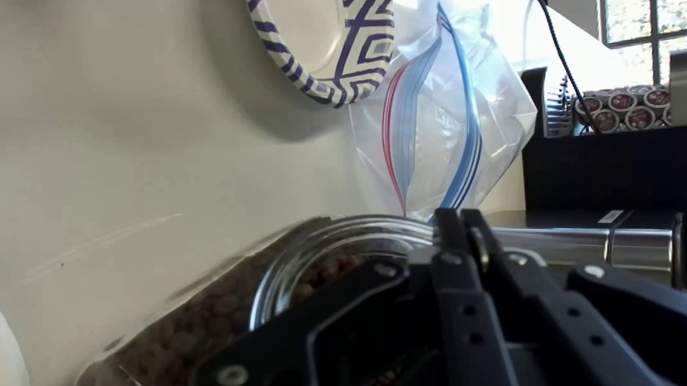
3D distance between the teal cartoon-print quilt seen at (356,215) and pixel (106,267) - Not found.
